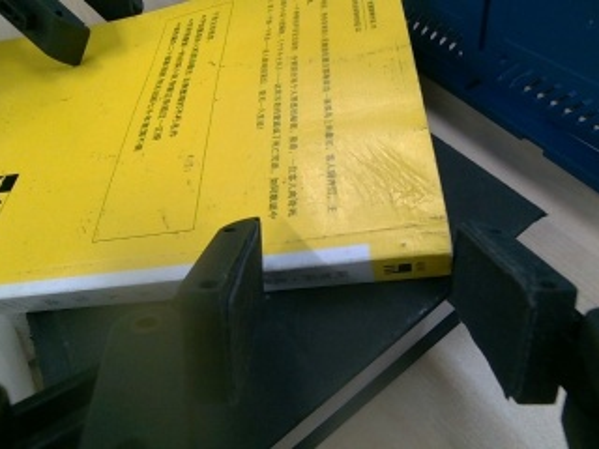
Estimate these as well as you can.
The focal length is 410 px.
**Question:** How far into the scene is the surface at (259,420), counting from the camera? (in metres) Use a full sentence.
**Answer:** Looking through the camera, the surface at (259,420) is about 0.101 m away.

**Question:** Give the depth of the surface at (336,36) relative to the camera. (in metres) Use a full sentence.
**Answer:** The surface at (336,36) appears at a camera distance of 0.146 m.

**Question:** Estimate the camera's range to the surface at (504,360). (in metres) Use a full sentence.
**Answer:** From where the picture was taken, the surface at (504,360) is about 0.071 m away.

**Question:** From the camera's point of view, which is nearer: the surface at (577,320) or the surface at (38,130)? Use a full sentence.
**Answer:** Between the surface at (577,320) and the surface at (38,130), the one more in the foreground is the surface at (577,320).

**Question:** Can you tell me which is farther away, the surface at (517,36) or the surface at (115,40)? Use a full sentence.
**Answer:** Ranking the surface at (517,36) and the surface at (115,40) by depth, the farther comes out as the surface at (115,40).

**Question:** Using depth, how far is the surface at (115,40) from the surface at (504,360)? (in metres) Use a full sentence.
**Answer:** The segment joining the surface at (115,40) and the surface at (504,360) has a length of 0.201 m.

